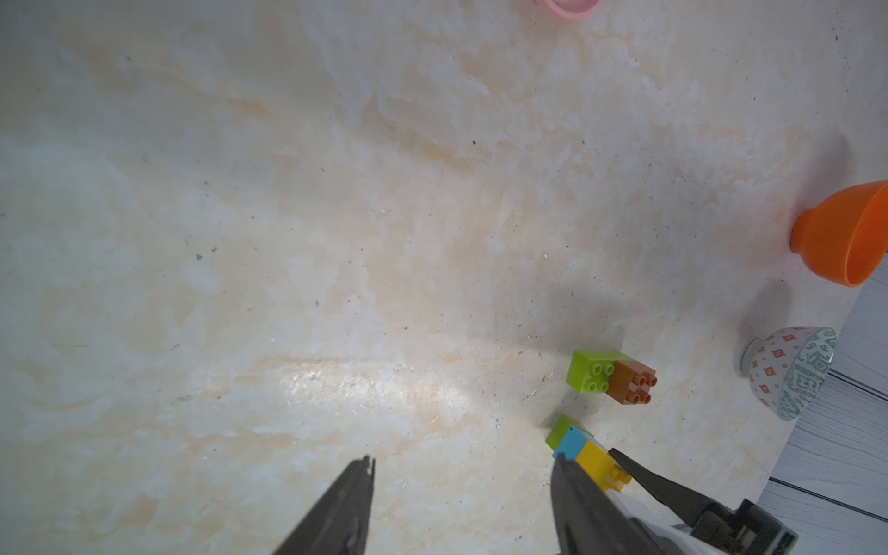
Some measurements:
<question>From the tips of the fingers, how far forward along the approach axis is the lime-green brick at 560,430?</question>
<answer>approx. 5.7 in</answer>
<question>lateral offset of the lime-green brick at 560,430 from the gripper fingers?</question>
<answer>4.0 in right</answer>
